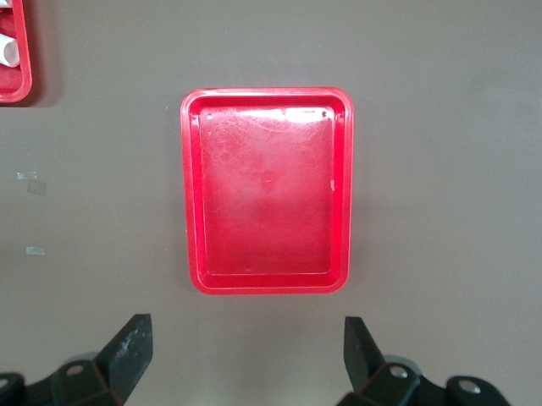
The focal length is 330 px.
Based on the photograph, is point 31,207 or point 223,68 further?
point 31,207

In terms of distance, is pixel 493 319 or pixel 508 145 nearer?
pixel 508 145

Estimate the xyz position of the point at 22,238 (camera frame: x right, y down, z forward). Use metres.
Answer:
(-0.434, 0.059, 0.562)

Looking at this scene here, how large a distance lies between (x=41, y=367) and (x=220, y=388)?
1.105 ft

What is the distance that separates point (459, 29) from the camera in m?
0.51

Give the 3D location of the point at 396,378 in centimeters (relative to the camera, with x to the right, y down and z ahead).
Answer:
(3.8, 5.4, 10.1)

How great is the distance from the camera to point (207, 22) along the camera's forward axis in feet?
1.65

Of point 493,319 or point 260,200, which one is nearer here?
point 260,200

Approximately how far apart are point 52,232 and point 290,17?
0.53 m

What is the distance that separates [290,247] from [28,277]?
46.8 cm

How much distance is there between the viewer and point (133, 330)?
0.431ft

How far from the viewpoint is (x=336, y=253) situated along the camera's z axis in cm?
55.6

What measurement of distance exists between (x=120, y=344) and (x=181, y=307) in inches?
19.52

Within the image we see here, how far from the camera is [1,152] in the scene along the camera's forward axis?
0.54 metres

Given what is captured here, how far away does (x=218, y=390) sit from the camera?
617 mm

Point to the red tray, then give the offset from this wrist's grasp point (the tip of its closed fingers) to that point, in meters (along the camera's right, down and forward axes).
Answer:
(266, 190), offset (-0.001, -0.082, 0.384)

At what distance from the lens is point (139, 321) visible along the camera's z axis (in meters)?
0.14

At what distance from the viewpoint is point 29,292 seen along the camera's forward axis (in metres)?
0.58
